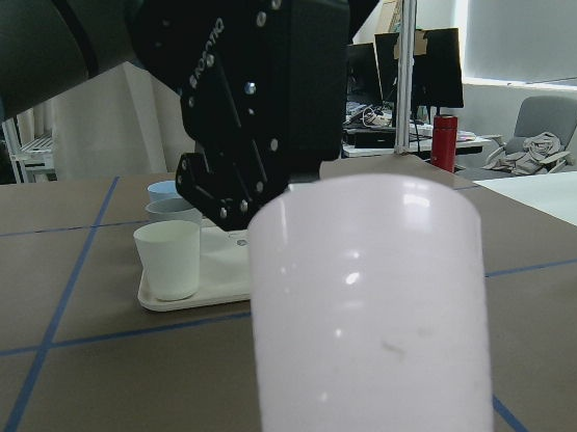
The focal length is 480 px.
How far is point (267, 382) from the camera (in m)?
0.136
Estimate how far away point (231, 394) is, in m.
0.432
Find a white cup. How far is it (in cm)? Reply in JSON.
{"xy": [167, 244], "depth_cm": 55.5}
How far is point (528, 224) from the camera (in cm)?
83.8
